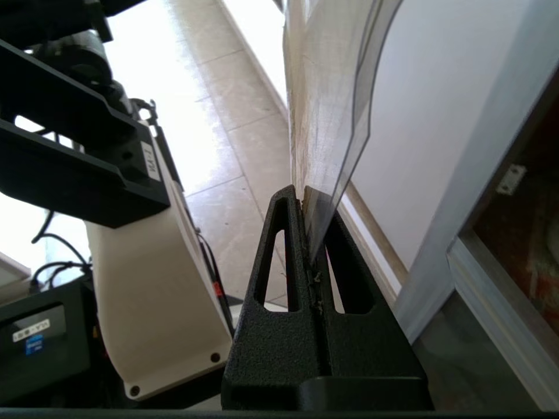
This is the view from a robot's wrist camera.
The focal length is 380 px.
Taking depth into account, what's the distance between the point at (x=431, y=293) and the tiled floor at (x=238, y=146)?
approx. 125.2cm
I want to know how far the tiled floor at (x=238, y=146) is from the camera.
approx. 165.3cm
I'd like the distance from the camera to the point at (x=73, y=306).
approx. 43.5cm
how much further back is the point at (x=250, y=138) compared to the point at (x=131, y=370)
approx. 127.4cm
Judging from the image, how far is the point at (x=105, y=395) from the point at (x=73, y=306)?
approx. 10.9cm
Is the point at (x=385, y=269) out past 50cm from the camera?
yes
